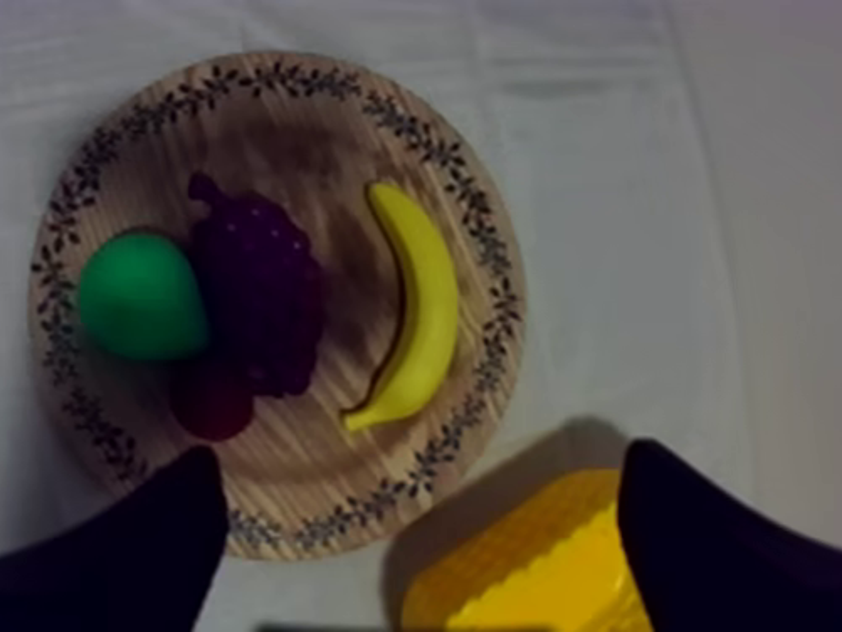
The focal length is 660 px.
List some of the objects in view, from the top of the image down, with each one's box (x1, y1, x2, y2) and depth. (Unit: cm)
round wooden plate: [29, 54, 524, 560], 38.0 cm
yellow banana: [345, 183, 459, 430], 37.9 cm
green toy fruit: [77, 234, 208, 361], 29.6 cm
red toy fruit: [170, 356, 254, 440], 32.2 cm
yellow plastic basket: [402, 469, 652, 632], 44.9 cm

